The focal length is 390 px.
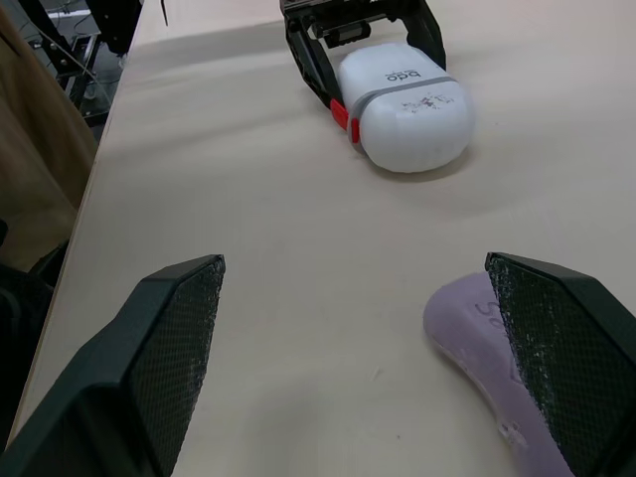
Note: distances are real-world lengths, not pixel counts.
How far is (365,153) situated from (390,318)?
12.3cm

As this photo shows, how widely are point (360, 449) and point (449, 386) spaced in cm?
4.1

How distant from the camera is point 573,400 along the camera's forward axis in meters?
0.069

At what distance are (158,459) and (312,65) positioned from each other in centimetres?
25.4

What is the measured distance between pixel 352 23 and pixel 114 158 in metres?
0.201

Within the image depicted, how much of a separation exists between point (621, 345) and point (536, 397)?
0.092 feet

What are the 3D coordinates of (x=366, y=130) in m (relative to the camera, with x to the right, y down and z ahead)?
(0.027, -0.064, 0.227)

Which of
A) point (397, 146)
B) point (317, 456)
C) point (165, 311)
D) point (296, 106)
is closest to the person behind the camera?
point (165, 311)

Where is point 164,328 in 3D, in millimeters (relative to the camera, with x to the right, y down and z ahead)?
(-27, 15, 66)

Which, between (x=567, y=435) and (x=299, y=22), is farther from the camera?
(x=299, y=22)

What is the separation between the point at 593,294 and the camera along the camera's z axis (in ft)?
0.230

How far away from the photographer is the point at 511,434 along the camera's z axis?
4.78 inches

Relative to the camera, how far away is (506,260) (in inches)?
3.77

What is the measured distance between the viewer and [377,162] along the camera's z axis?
0.769ft

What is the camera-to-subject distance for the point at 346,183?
0.237 meters

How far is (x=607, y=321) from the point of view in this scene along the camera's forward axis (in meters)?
0.064

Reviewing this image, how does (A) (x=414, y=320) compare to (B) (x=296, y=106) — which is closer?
(A) (x=414, y=320)

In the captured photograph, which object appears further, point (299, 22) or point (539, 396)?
point (299, 22)

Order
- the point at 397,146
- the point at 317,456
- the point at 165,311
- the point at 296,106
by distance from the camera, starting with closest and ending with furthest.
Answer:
1. the point at 165,311
2. the point at 317,456
3. the point at 397,146
4. the point at 296,106

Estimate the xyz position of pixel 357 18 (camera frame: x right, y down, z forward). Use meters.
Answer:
(0.026, -0.159, 0.276)

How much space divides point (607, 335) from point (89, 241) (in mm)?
250

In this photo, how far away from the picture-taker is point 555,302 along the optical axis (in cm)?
7.5

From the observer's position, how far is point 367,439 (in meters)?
0.139
